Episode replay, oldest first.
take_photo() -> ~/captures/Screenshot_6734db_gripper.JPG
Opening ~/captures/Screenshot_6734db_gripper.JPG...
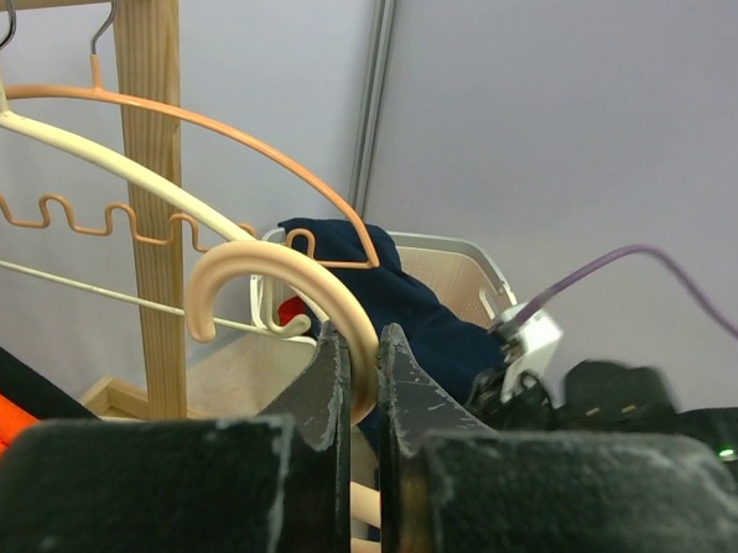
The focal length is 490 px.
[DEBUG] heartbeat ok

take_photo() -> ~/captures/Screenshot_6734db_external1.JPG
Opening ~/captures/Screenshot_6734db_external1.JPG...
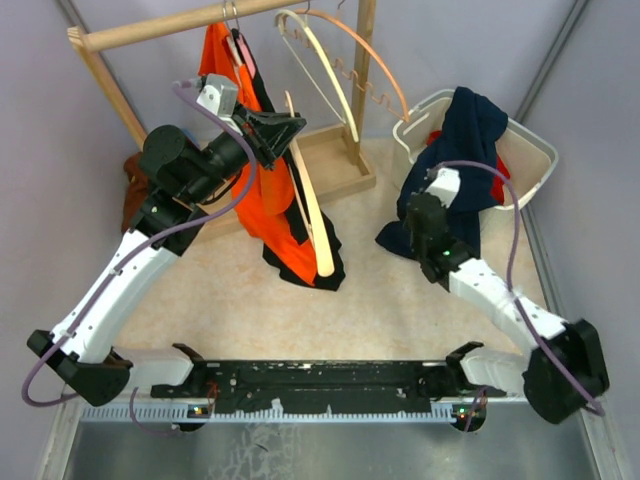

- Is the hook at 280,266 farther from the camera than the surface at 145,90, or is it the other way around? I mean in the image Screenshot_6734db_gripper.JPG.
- Farther: the surface at 145,90
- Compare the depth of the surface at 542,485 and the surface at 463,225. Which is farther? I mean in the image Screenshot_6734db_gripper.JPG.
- It's the surface at 463,225.
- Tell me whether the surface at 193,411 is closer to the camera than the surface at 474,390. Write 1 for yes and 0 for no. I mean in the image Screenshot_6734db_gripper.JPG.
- 0
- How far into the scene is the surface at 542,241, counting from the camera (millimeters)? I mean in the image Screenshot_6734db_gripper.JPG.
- Maybe 778 mm.
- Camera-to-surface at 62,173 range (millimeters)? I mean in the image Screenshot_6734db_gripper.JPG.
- Somewhere near 524 mm.
